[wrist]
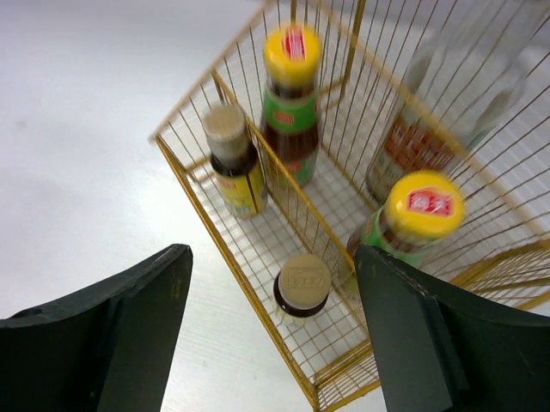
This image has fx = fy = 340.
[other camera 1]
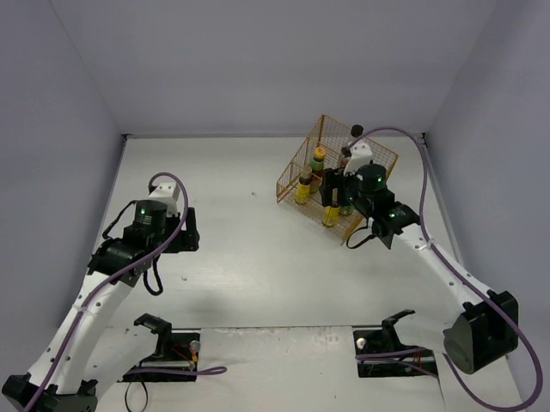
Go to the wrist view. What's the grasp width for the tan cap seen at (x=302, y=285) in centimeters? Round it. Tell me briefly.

My estimate is 3 centimetres.

